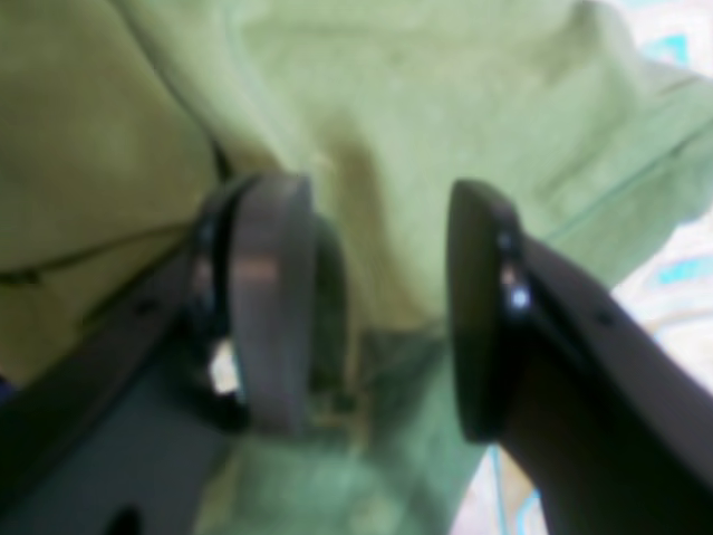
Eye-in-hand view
Query: Identify whichever of the spot at pixel (392,499) and the spot at pixel (583,10) lies farther from the camera.
A. the spot at pixel (583,10)
B. the spot at pixel (392,499)
Result: B
Query: How far off is the spot at pixel (663,175) from whoever took this picture?
A. 0.150 metres
B. 0.272 metres
C. 0.082 metres
Result: A
Query: Can you estimate how far the spot at pixel (392,499) is from the spot at pixel (536,24)?
A. 0.286 metres
B. 0.064 metres
C. 0.135 metres
Result: C
